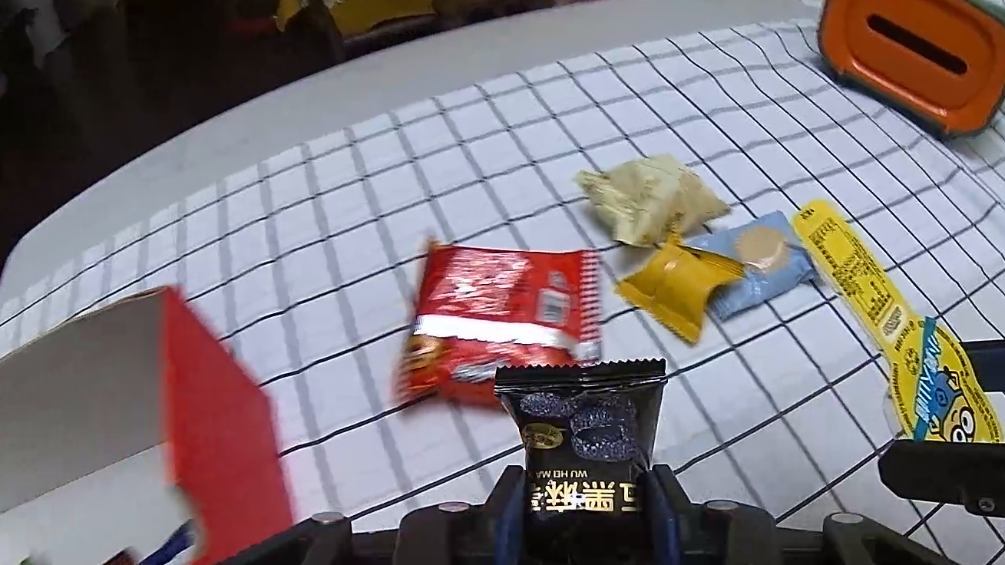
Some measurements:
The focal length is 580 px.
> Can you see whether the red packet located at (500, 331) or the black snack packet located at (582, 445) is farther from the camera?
the red packet
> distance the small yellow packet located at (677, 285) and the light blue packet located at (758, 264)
0.057 m
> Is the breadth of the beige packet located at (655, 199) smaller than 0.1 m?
yes
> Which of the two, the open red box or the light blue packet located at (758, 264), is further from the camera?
the light blue packet
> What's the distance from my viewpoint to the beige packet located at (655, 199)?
0.319 m
